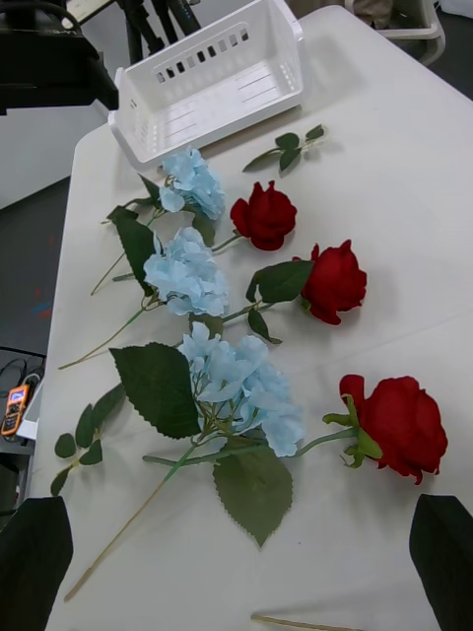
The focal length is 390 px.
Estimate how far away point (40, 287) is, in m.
2.130
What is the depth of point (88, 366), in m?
0.554
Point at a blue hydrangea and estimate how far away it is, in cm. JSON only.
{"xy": [187, 274], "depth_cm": 45.2}
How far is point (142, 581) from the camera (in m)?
0.368
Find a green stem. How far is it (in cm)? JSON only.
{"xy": [352, 432], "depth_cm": 34.5}
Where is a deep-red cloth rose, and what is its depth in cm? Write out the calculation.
Position in the image: (409, 430)
Opposite edges: (371, 435), (435, 402)
Apparent size = sqrt((435 - 371)**2 + (435 - 402)**2) = 72 px
Real size ~ 5.7 cm
Distance = focal length * real size / apparent size = 390 * 5.7 / 72 = 30.9 cm
